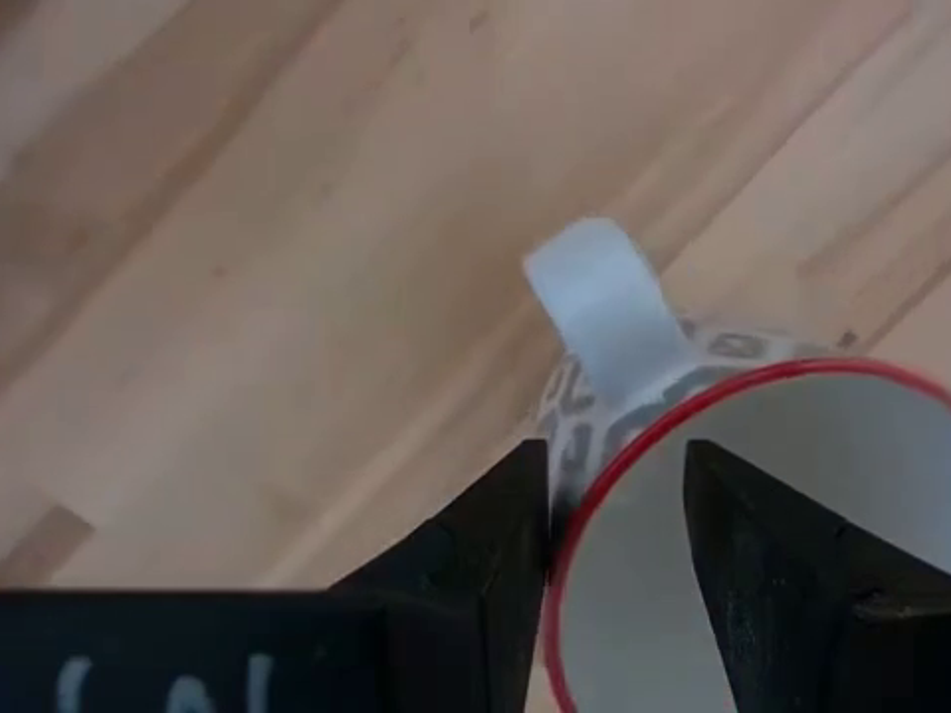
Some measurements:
To point straight at the mug, the robot's hand shifts in its camera picture up.
